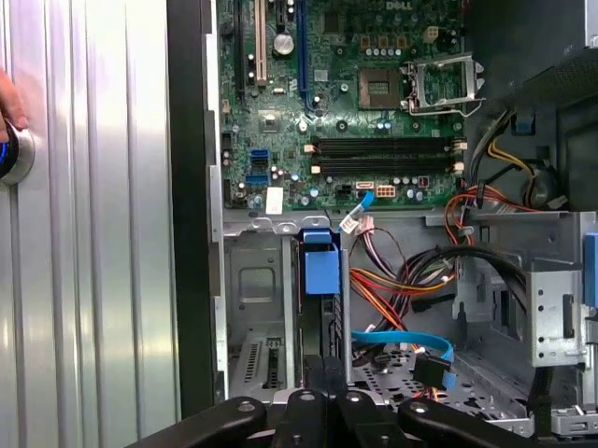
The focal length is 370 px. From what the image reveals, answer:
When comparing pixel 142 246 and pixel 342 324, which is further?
pixel 142 246

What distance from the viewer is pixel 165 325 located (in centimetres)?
38.2

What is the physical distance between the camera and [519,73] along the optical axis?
29.9cm

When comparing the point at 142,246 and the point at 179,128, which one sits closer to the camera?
the point at 179,128

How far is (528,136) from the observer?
388 millimetres

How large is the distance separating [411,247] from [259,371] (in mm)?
198

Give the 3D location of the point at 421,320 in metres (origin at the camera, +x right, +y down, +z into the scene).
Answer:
(0.130, 0.098, 0.391)

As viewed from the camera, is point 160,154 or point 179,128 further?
point 160,154

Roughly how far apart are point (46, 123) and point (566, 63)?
1.504 feet

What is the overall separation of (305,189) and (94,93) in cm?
23.6

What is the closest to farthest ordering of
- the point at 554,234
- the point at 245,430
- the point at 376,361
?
the point at 245,430
the point at 554,234
the point at 376,361

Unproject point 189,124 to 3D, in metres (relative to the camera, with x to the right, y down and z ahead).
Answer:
(-0.061, -0.058, 0.206)

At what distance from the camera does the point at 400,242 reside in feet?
1.26

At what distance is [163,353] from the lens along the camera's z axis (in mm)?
382

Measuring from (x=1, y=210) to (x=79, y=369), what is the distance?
0.589ft

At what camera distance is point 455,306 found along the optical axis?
0.33 m

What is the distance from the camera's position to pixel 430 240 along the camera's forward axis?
0.39m

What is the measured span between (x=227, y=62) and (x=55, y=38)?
178mm

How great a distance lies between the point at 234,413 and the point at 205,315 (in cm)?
11.3

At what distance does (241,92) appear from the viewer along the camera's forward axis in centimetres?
35.4

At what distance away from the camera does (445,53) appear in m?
0.37

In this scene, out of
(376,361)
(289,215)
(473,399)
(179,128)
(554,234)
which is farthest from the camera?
(289,215)

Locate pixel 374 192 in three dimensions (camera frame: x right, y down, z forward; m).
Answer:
(0.075, -0.036, 0.368)
